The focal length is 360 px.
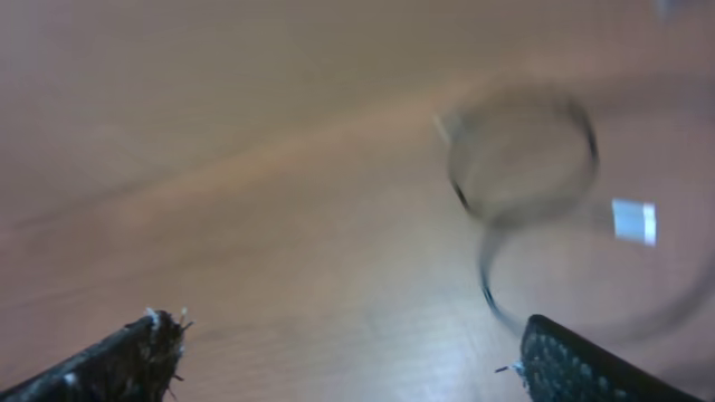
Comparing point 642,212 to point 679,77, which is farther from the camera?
point 679,77

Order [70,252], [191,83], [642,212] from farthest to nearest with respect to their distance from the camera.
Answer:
[70,252], [191,83], [642,212]

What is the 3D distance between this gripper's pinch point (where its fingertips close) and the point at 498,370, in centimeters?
24.7

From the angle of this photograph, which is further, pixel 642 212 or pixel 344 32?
pixel 344 32

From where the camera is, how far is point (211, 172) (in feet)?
1.744

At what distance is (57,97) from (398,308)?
482 millimetres

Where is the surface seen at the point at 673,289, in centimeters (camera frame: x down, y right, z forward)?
(6.7, 23.8, 26.8)

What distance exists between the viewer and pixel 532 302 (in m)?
0.300

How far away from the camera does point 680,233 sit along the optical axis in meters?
0.281

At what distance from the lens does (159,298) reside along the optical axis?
0.460 metres

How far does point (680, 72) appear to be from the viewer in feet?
1.105

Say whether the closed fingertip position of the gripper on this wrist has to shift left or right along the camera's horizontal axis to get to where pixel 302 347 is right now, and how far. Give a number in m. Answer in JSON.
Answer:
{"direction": "left", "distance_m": 0.051}

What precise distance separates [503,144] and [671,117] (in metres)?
0.142

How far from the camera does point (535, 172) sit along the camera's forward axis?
1.139 feet

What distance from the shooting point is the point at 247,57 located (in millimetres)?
415

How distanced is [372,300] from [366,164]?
160mm

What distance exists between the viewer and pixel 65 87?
1.424 ft

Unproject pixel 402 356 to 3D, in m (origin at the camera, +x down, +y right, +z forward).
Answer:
(0.139, 0.043, 0.319)

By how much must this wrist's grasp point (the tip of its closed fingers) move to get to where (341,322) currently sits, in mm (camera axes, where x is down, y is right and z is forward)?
(85, -12, 260)

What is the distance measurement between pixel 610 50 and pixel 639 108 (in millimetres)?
80

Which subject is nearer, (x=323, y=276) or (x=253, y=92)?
(x=323, y=276)

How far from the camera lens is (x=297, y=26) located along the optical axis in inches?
15.22

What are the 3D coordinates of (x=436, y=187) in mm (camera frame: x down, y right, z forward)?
(-13, 86, 381)

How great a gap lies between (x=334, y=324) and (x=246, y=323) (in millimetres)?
107

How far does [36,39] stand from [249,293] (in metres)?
0.352

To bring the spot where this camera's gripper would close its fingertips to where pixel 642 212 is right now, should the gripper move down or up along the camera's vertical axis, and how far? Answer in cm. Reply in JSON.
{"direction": "up", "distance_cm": 2.4}

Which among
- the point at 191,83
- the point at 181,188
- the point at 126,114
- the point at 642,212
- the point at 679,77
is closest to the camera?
the point at 642,212
